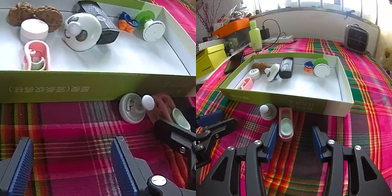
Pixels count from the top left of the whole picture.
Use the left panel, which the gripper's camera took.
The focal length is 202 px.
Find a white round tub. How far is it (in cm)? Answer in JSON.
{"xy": [34, 30], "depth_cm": 18.0}
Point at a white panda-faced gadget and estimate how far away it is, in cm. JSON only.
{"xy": [83, 31], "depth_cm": 19.3}
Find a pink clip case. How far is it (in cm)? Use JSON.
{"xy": [36, 56], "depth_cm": 16.7}
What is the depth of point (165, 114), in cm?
15.9
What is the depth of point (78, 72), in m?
0.134
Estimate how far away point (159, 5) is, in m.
0.372
